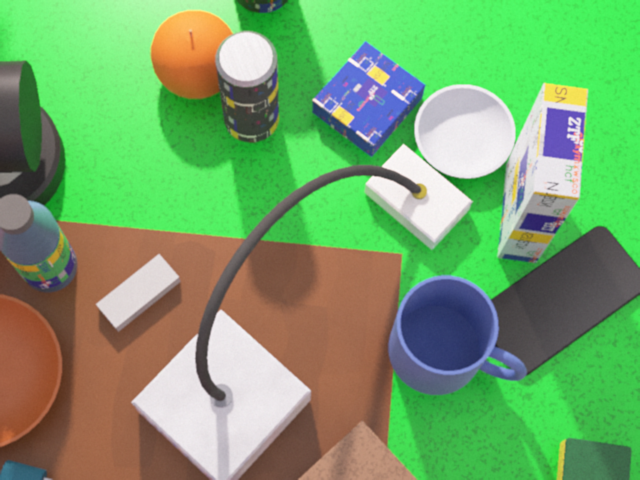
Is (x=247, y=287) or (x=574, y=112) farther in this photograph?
(x=247, y=287)

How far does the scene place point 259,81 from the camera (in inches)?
40.39

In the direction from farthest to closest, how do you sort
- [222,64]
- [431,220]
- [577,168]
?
1. [431,220]
2. [222,64]
3. [577,168]

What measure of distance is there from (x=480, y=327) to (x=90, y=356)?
1.151ft

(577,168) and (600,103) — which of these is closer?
(577,168)

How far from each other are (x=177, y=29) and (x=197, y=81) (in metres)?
0.051

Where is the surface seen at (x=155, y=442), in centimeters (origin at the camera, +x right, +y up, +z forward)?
(-14.5, -17.9, 106.2)

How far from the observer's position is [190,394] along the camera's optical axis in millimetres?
1026

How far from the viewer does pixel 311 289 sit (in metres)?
1.107

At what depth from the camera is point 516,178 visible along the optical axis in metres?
1.062

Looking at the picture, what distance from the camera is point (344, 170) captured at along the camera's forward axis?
3.336ft

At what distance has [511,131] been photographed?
1135 millimetres

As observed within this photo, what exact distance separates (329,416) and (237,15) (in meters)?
0.408

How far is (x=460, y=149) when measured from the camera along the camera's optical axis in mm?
1148

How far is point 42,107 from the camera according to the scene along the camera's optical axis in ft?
3.684

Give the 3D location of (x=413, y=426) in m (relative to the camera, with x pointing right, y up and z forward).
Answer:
(0.083, -0.166, 1.071)

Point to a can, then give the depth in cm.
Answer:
[248, 86], 102.6 cm

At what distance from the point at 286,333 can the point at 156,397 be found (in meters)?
0.138

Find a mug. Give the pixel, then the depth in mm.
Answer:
[447, 337], 1092 mm
